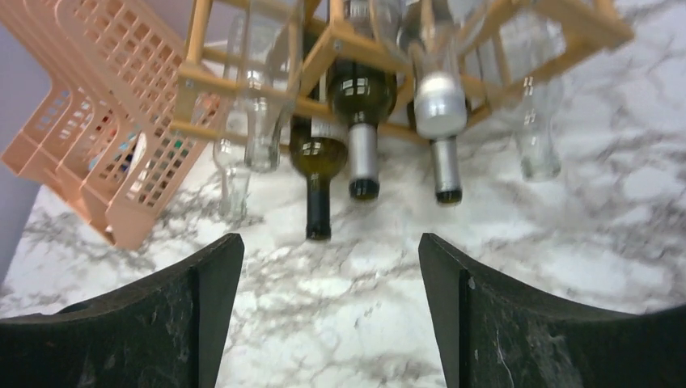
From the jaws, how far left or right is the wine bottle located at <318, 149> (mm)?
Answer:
26 left
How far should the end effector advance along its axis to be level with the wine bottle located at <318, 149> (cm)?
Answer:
22.8
